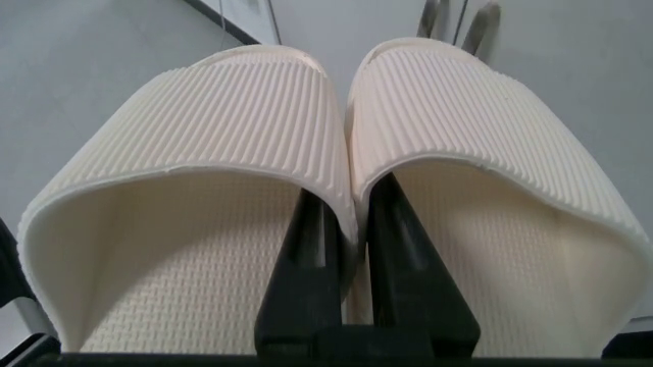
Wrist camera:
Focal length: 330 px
> What's the distance to the spot at (130,86) from the camera position?
About 1.388m
> What's the straight distance from the spot at (588,38) over to the spot at (130,86)?
About 1.569m
> Say the depth of the spot at (588,38).
About 0.207m
